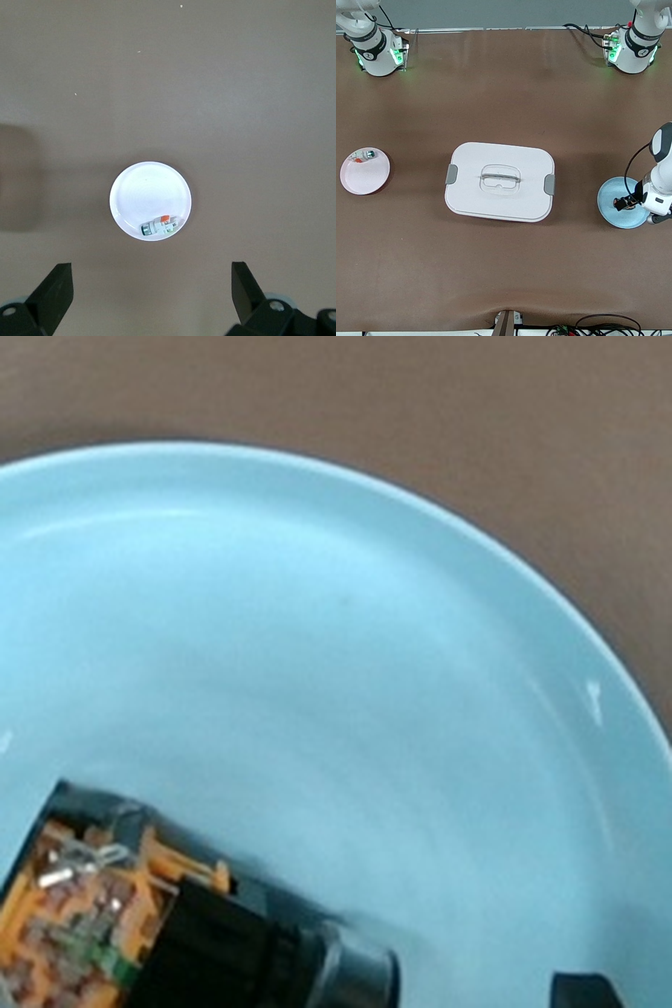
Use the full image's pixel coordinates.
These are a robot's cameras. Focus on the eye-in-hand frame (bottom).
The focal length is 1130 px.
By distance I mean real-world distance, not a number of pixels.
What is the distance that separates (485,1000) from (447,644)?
0.224ft

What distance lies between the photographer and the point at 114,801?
0.198 meters

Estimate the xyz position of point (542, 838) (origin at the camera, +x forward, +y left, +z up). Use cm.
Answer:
(20.8, -3.7, -3.0)

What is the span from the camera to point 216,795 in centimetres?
20.2

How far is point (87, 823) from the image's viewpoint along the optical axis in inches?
7.32

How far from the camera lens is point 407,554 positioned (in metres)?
0.191

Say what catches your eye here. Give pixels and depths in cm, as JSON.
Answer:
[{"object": "switch", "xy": [175, 977], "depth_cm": 17.7}]

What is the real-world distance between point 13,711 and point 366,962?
0.074m

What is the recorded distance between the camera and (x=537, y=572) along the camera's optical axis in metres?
0.207

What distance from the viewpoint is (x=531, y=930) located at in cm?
21.2

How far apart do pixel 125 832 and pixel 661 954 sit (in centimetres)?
9.8

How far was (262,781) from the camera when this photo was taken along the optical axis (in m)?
0.202

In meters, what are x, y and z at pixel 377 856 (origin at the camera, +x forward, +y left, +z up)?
(0.207, -0.007, -0.033)

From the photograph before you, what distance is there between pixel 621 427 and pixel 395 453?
0.137ft

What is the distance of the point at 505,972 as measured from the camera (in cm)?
21.3
